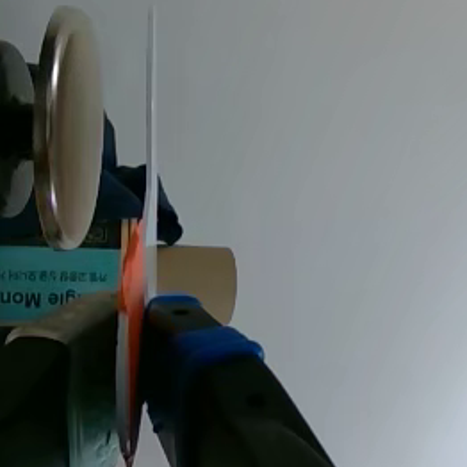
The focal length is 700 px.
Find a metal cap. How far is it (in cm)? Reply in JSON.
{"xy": [66, 90], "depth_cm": 13.3}
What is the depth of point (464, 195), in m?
1.180
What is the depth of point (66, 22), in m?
0.135
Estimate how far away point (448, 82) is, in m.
1.055
